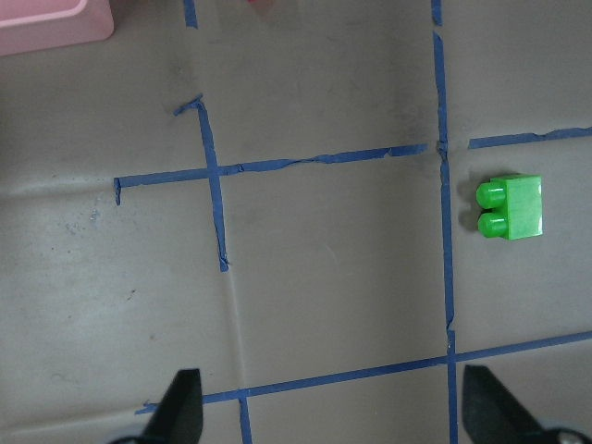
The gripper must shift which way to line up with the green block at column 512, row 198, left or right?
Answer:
right
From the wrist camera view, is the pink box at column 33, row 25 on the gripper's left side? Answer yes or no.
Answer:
yes
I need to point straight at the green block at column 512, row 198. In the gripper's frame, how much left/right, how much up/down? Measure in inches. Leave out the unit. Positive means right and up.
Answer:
8.0, 2.0
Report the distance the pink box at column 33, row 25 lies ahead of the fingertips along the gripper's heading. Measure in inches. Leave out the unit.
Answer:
6.1
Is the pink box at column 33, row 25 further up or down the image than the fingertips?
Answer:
up
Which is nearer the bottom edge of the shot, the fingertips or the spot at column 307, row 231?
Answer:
the fingertips
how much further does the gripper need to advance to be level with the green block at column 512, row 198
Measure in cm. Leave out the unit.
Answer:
28.0
